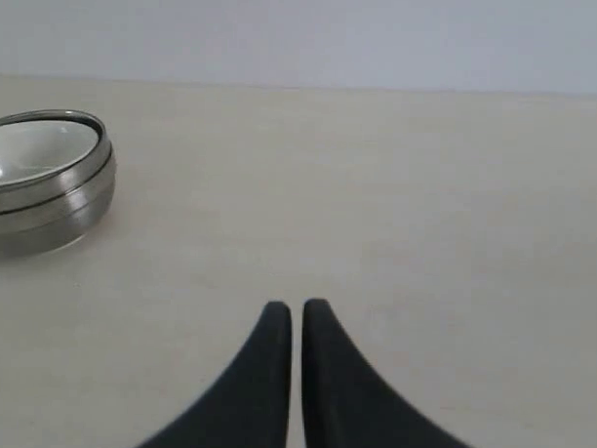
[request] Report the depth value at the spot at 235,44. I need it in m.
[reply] It's 0.656 meters away.
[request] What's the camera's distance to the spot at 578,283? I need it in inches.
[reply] The depth is 14.0 inches.
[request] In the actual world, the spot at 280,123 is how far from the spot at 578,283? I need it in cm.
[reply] Estimated: 36.6 centimeters.
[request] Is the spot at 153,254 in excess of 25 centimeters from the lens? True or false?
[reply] true
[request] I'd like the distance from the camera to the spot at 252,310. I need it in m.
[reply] 0.346 meters from the camera.
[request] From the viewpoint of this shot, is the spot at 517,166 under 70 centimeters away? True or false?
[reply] true
